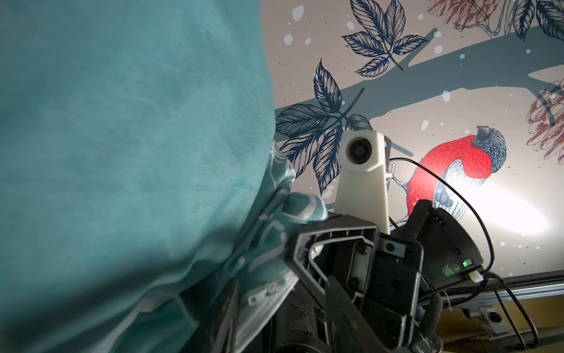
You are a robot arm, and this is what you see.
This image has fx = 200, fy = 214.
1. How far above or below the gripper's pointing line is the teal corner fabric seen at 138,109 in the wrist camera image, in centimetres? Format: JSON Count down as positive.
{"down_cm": -7.9}
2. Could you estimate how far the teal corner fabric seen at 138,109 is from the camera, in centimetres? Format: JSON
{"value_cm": 5.1}
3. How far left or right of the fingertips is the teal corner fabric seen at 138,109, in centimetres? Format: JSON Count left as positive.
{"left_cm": 3.7}
